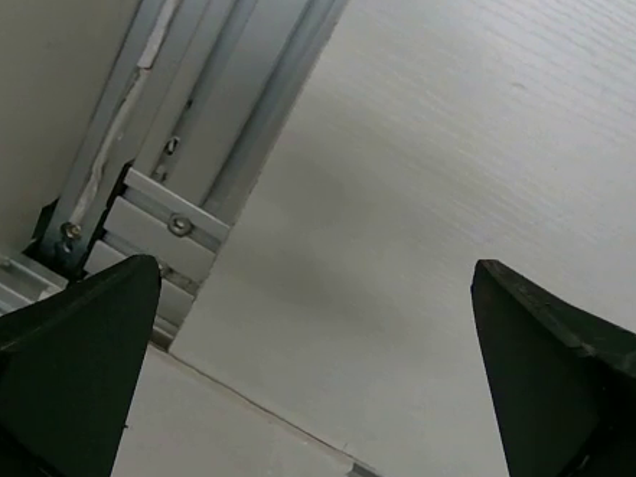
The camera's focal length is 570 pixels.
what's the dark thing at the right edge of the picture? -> a black gripper finger
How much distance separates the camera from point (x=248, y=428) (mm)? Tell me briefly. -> Roughly 310 millimetres.
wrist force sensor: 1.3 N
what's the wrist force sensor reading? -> 1.3 N
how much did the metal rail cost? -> can't tell, a photo doesn't show what it cost.
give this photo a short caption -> open gripper above a pale surface and metal framing
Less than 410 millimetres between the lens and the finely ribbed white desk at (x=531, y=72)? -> Yes.
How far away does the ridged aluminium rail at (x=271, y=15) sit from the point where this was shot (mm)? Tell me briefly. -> The depth is 245 millimetres.
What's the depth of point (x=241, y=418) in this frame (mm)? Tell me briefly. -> That's 308 millimetres.
